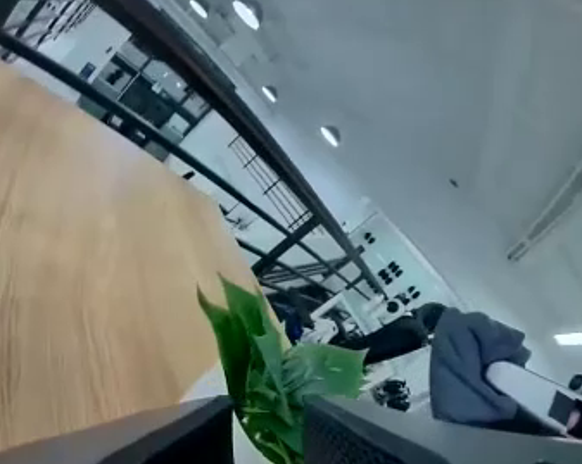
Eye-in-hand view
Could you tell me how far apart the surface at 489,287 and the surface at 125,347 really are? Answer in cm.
Around 588.4 cm.

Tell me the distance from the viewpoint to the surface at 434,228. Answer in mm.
5197 mm.

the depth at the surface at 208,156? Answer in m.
It's 7.546 m away.

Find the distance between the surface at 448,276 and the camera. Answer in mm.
Approximately 4845 mm.

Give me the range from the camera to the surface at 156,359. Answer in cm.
The camera is 21.8 cm from the surface at 156,359.

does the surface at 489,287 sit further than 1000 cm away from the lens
No.

